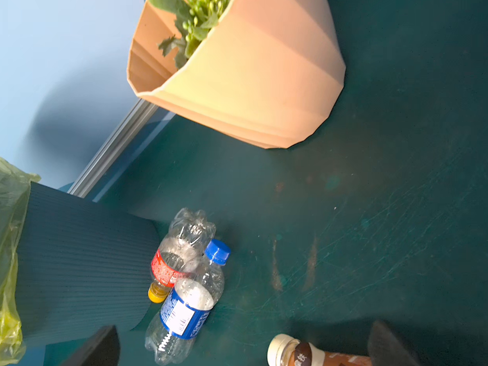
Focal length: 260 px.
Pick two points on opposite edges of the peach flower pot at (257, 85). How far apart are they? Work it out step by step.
Physical size: about 23.3 cm
Edge pixels: (128, 59), (342, 59)
Size in pixels = 342 - 128 = 214 px
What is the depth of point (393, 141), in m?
0.253
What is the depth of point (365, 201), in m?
0.257
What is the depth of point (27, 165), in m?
0.605
